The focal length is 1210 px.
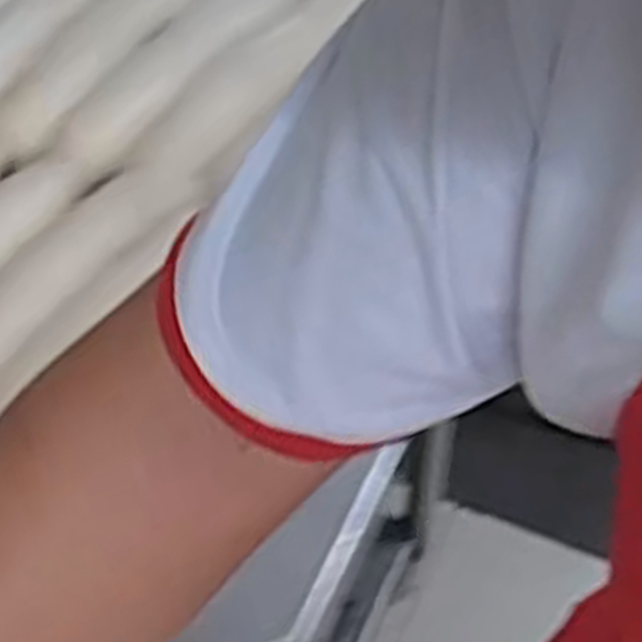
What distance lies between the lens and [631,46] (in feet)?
0.846

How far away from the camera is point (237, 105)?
83.2 cm

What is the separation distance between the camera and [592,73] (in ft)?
0.870

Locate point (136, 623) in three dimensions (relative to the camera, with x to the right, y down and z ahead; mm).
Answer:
(-61, 100, 400)

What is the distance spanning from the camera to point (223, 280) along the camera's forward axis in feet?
1.160

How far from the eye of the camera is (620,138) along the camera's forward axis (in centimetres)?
26.6

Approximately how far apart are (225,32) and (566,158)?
0.647 metres

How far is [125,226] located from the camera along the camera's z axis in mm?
768

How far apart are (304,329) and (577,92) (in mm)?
111

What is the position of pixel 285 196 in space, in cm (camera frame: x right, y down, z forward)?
(-1.0, -3.6, 34.4)

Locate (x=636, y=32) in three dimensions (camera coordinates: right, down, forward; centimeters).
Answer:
(6.5, -6.0, 25.6)

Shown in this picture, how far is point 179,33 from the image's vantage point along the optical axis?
88.6cm

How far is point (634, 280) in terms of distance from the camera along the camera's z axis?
273 mm

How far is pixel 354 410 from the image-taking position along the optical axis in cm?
36.1
